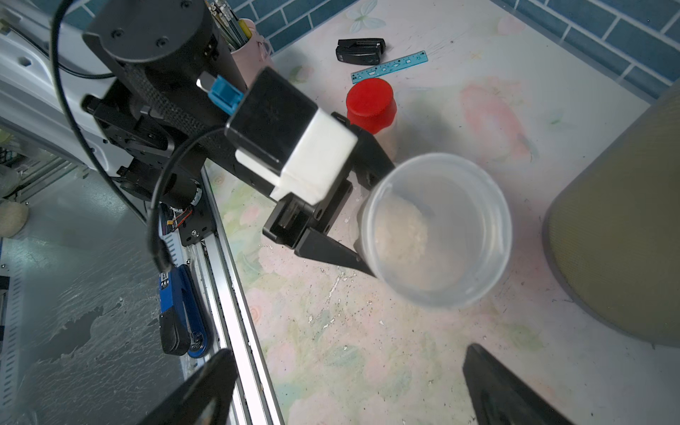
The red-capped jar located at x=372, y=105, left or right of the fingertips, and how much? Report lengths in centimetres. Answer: 3.6 centimetres to the right
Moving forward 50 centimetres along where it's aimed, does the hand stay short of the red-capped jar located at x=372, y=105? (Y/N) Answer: N
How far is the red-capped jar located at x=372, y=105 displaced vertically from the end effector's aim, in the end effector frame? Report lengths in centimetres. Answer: 7.3 centimetres up
